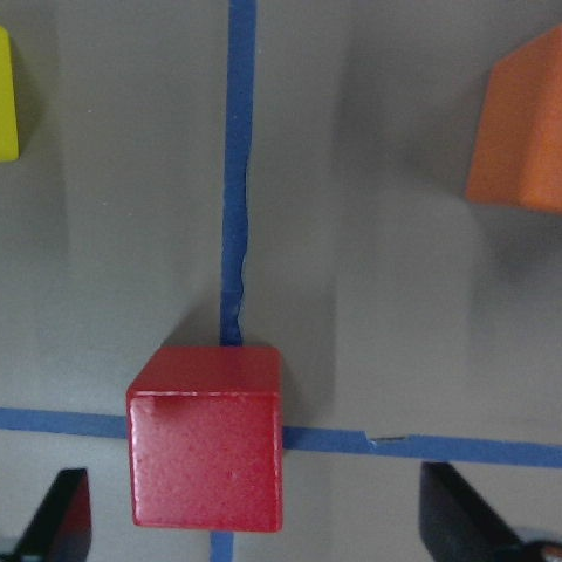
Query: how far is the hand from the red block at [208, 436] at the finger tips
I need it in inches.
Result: About 0.8 inches.
